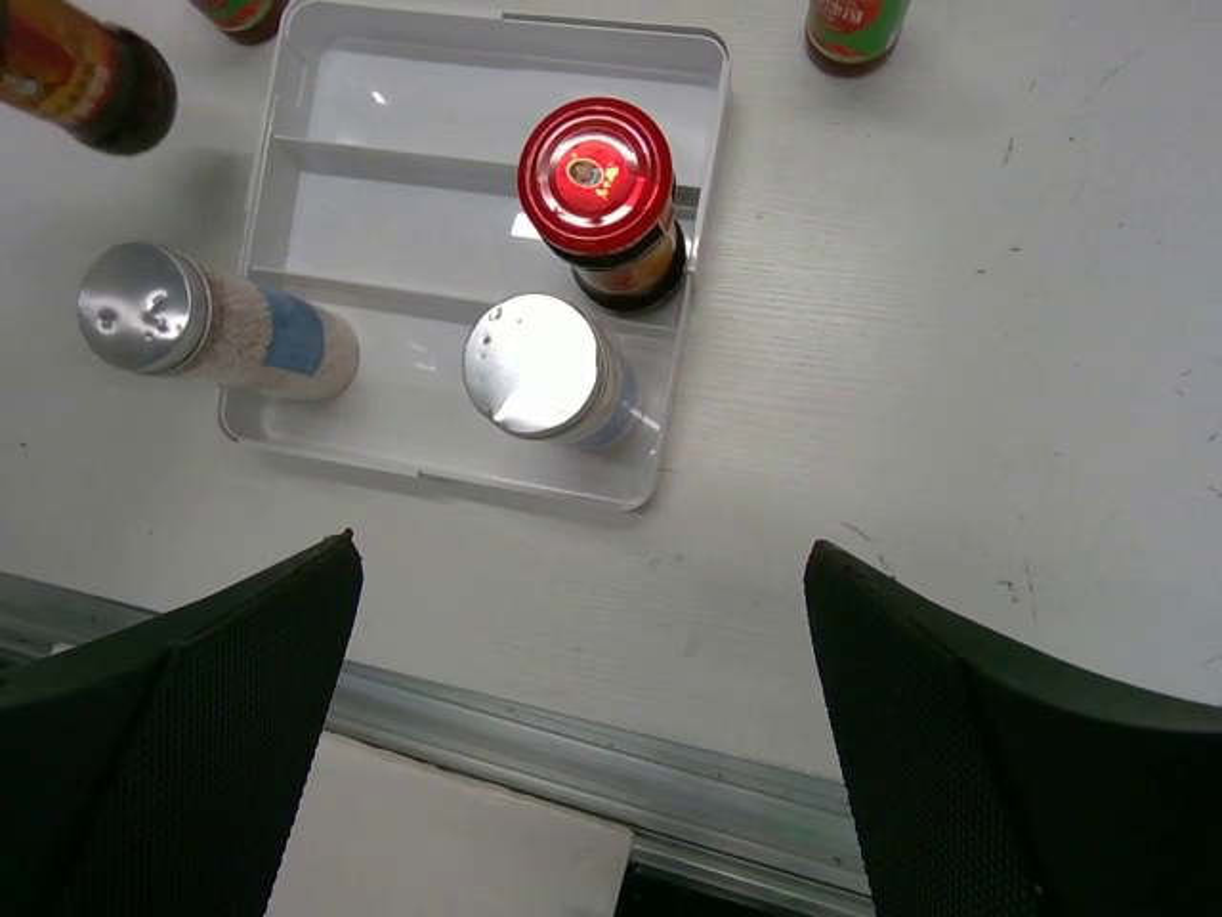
1. Does the red-lidded jar at (596, 170) measure wider than 0.03 m across?
1: Yes
2: No
1: Yes
